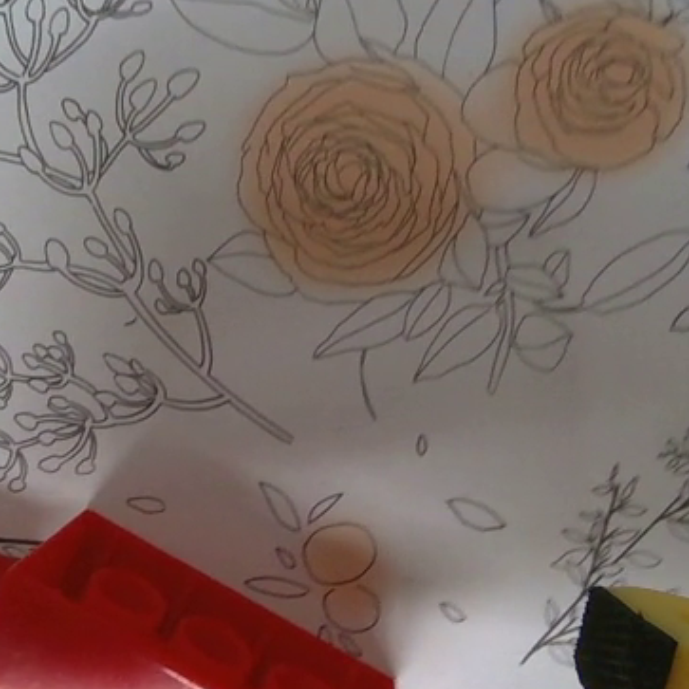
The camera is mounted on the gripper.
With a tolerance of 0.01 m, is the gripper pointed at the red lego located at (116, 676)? no
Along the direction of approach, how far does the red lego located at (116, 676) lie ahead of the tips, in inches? 0.3 in
